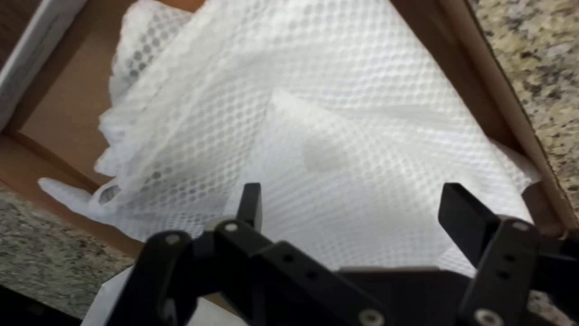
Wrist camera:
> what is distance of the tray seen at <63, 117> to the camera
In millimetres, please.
265 millimetres
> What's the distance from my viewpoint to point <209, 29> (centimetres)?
17.2 centimetres
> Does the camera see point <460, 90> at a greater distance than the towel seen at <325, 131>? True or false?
true
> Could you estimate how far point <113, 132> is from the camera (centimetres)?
18.5 centimetres
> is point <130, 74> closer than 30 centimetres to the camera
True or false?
true
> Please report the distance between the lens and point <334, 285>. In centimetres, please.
8.0 centimetres
